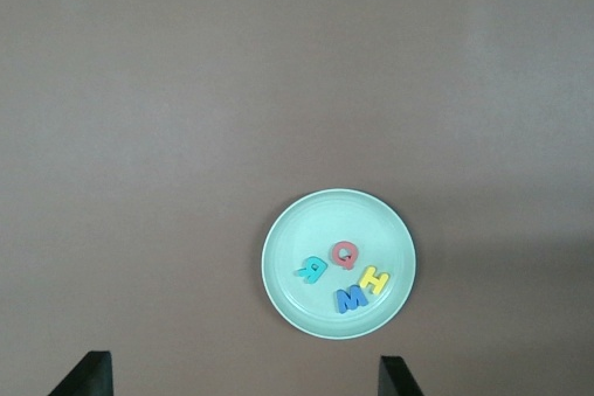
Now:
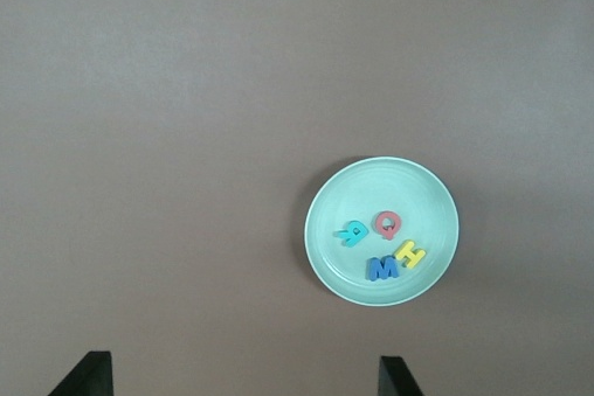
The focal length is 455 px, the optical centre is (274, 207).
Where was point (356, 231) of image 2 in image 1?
[314, 267]
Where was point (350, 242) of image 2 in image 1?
[311, 278]
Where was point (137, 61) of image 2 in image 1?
[79, 145]
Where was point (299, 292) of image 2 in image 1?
[273, 337]
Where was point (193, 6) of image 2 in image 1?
[120, 86]
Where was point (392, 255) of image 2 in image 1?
[356, 284]
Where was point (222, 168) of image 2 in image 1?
[175, 230]
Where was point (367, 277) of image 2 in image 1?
[337, 310]
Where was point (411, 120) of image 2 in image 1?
[345, 150]
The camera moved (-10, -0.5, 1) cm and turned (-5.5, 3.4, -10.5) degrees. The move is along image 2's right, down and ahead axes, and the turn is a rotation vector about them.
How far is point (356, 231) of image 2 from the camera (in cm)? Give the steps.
Same point in image 1: (314, 267)
Lens distortion: small
Corrected for the turn = (314, 267) rotated by (5.5, -3.4, 10.5) degrees = (279, 227)
Disparity in x = 279 - 356 = -77 px
Pixels from centre = 279 - 274 = 5 px
Depth = (focal length * move right - pixels from centre * move ahead) / disparity = (455 * (-10) - 5 * 1) / (-77) = (-4550 - 5) / (-77) = -4555 / (-77) = 59.2 cm
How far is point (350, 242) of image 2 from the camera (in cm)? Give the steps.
Same point in image 1: (311, 278)
Lens distortion: small
Corrected for the turn = (311, 278) rotated by (5.5, -3.4, 10.5) degrees = (274, 237)
Disparity in x = 274 - 350 = -76 px
Pixels from centre = 274 - 274 = 0 px
Depth = (focal length * move right - pixels from centre * move ahead) / disparity = (455 * (-10) - 0 * 1) / (-76) = (-4550 - 0) / (-76) = -4550 / (-76) = 59.9 cm
